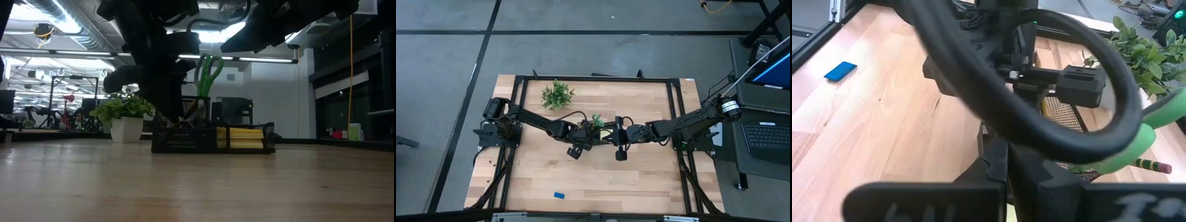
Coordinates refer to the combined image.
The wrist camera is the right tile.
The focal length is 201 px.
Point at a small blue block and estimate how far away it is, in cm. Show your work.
Pixel: (841, 71)
Edges: (829, 80), (851, 63)
Size in pixels = sqrt((851 - 829)^2 + (80 - 63)^2) = 28 px
Real size: about 4.5 cm
Depth = focal length * real size / size in pixels = 201 * 4.5 / 28 = 32.3 cm
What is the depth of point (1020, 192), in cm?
8.0
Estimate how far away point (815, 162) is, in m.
0.234
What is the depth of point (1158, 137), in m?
0.369
